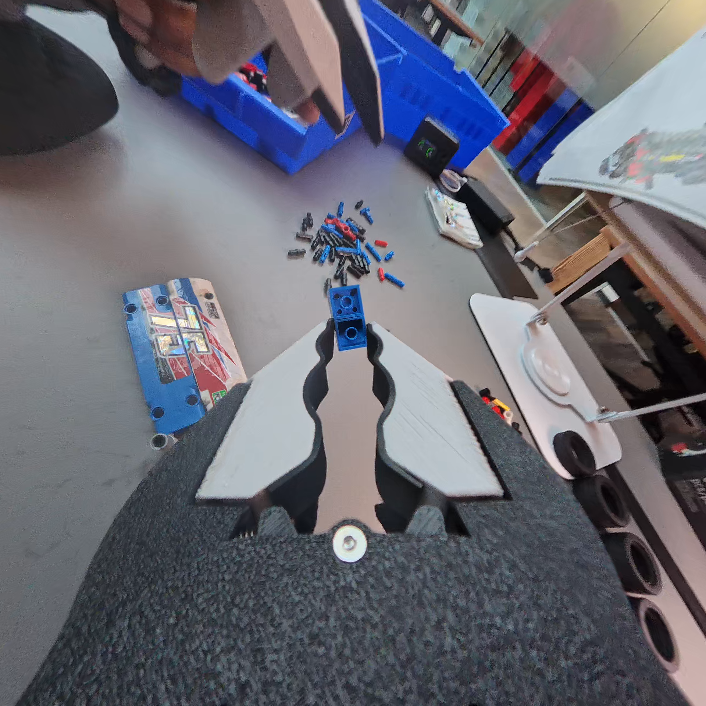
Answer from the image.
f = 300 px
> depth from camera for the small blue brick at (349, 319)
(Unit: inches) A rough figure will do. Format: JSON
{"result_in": 6}
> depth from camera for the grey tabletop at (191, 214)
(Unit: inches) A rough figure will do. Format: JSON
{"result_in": 9}
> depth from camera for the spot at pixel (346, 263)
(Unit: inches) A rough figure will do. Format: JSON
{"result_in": 11}
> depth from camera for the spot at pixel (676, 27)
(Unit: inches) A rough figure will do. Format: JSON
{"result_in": 106}
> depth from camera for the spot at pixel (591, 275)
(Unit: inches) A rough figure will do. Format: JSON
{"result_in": 12}
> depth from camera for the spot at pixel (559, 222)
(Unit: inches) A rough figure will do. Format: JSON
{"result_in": 138}
